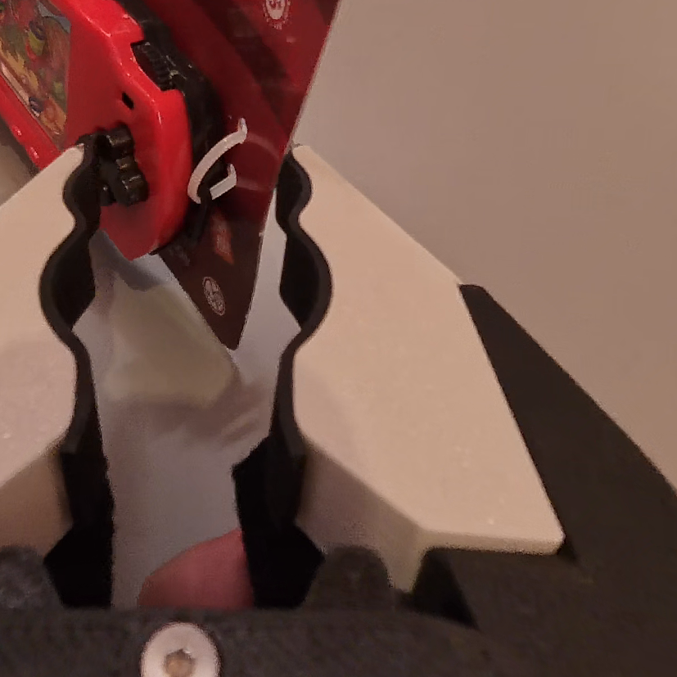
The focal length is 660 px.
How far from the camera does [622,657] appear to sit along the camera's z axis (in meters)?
0.07

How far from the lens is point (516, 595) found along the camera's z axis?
2.69 inches

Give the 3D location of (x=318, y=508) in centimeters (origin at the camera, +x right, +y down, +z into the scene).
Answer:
(-0.3, 1.8, 7.8)

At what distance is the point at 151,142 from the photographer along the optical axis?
0.13 m

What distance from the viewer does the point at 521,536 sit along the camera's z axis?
0.239 ft

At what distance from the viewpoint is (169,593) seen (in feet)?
0.57

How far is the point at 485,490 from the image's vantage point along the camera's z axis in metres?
0.08

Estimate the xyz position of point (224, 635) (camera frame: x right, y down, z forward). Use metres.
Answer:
(-0.010, 0.023, 0.056)

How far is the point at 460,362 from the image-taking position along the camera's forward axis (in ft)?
0.29

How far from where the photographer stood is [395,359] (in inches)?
3.43

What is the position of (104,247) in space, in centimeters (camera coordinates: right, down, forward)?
(-7.7, -2.9, 20.4)

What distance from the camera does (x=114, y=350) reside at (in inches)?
7.61

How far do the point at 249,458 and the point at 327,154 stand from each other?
0.10 m
